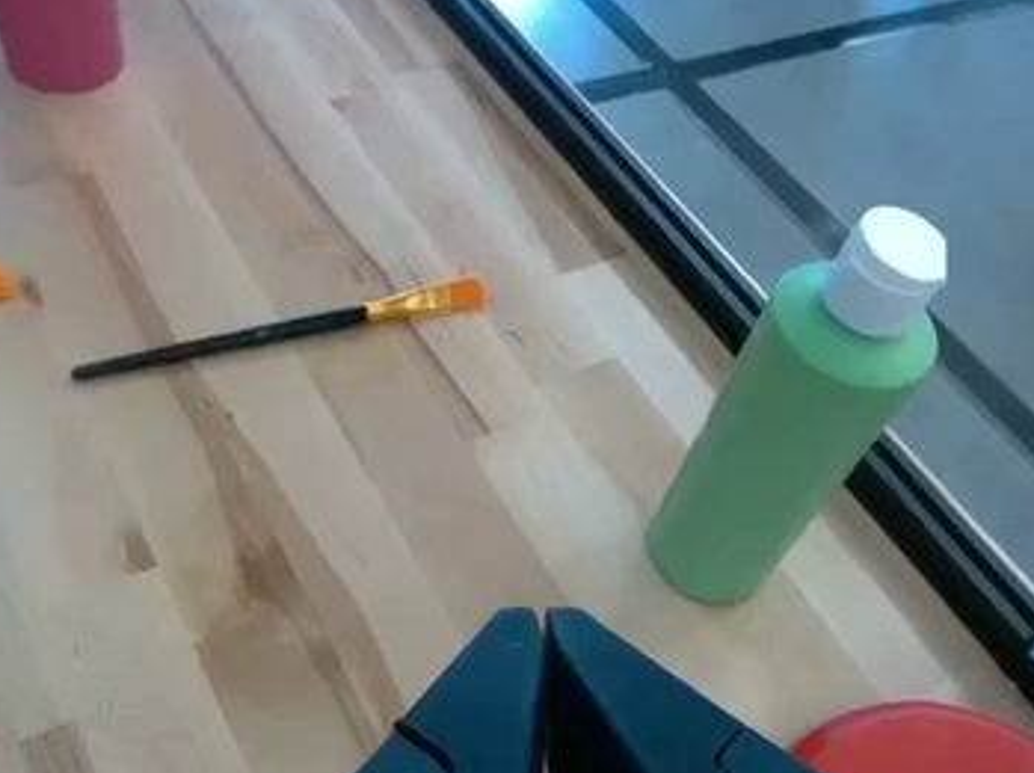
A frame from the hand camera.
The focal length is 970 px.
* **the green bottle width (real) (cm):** 4.7
